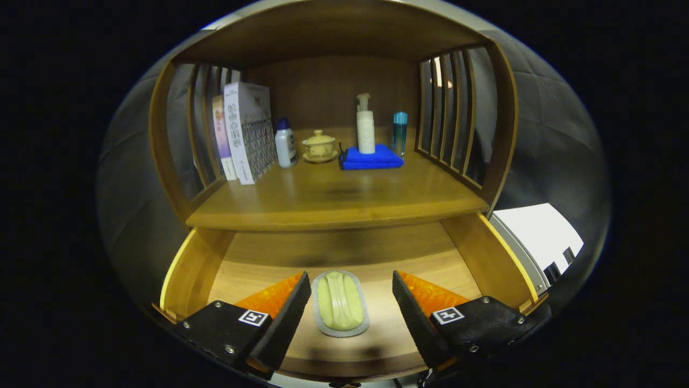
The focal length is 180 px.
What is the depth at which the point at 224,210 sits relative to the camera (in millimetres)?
243

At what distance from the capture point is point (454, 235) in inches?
12.37

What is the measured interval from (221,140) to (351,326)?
0.457 metres

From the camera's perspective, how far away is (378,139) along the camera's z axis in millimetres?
493

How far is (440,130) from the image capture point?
14.51 inches

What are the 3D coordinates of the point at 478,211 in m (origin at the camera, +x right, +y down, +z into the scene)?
(0.213, 0.020, 0.234)

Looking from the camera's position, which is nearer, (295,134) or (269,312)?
(269,312)

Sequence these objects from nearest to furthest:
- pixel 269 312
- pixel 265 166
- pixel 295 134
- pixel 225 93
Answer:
pixel 269 312
pixel 225 93
pixel 265 166
pixel 295 134

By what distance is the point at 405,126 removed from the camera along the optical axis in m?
0.385

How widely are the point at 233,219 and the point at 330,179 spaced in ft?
0.626

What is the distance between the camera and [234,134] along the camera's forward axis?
25.8 centimetres

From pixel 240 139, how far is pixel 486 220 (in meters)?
0.466

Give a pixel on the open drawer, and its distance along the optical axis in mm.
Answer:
(473, 254), 245 mm

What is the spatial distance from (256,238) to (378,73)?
23.07 inches

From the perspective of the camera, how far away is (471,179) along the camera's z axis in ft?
0.935

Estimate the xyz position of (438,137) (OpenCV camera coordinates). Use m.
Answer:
(0.220, -0.180, 0.368)

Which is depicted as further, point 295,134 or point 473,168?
point 295,134

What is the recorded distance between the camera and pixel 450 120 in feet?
1.015
